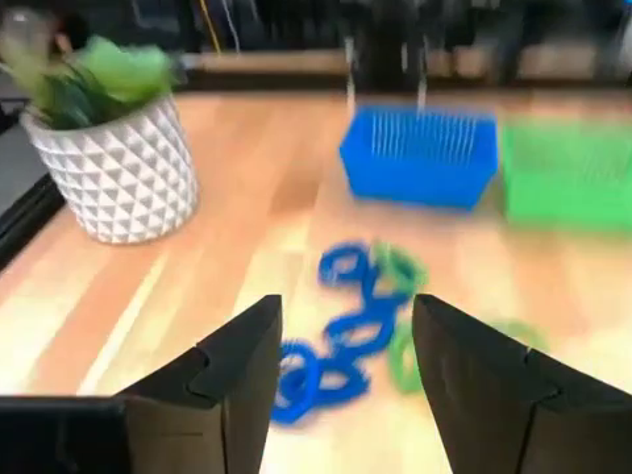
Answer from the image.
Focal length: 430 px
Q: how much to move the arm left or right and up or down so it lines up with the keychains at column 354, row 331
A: right by 2.2 centimetres and down by 12.2 centimetres
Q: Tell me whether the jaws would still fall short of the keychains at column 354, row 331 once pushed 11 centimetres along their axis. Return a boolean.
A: true
